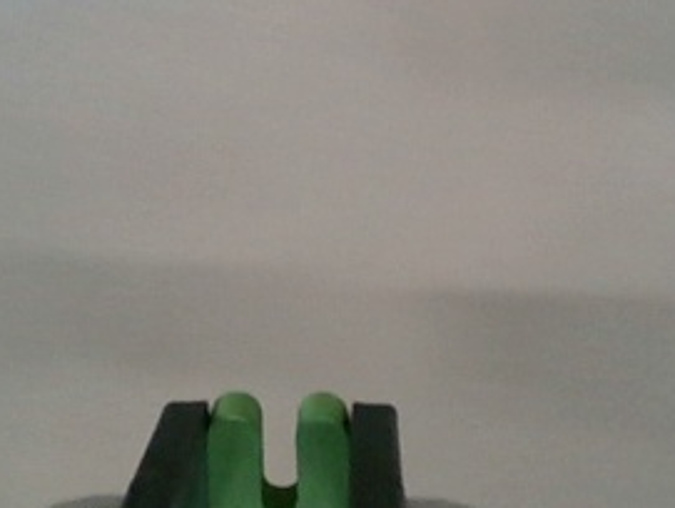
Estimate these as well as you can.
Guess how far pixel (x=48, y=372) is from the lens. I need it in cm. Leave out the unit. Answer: 25.2
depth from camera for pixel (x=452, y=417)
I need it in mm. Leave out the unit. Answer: 246
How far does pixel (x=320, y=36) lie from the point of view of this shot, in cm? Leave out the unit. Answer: 21.9
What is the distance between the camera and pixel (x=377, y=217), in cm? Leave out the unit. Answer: 23.2
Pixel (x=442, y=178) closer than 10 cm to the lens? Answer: no
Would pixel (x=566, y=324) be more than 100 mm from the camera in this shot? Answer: yes
